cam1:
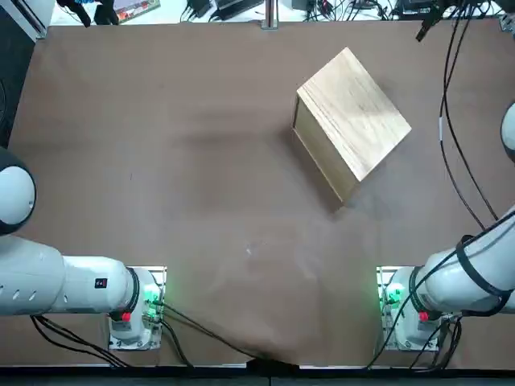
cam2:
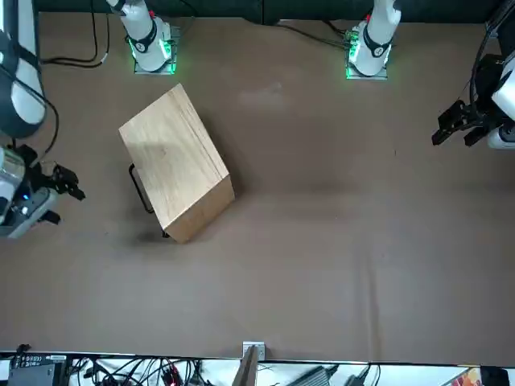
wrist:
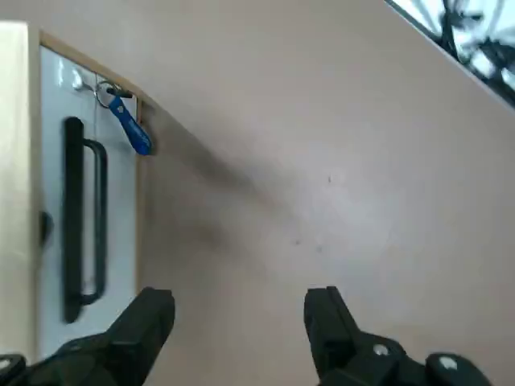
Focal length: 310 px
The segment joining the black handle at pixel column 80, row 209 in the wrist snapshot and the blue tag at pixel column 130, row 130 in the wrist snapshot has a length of 4.5 in.
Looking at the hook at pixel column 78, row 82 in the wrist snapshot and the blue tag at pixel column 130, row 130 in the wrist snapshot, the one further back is the blue tag.
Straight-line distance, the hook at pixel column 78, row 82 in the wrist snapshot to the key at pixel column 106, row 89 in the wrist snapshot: 2.1 in.
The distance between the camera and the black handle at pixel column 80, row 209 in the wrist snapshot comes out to 12.5 in.
